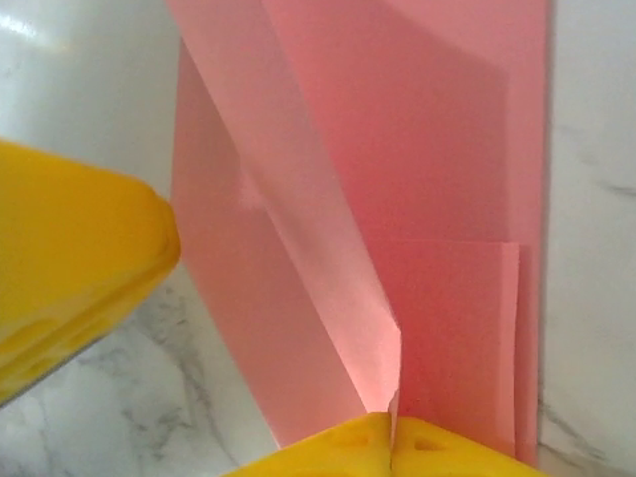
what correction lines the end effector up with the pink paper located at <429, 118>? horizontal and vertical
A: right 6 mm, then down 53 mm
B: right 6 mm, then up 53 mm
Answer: B
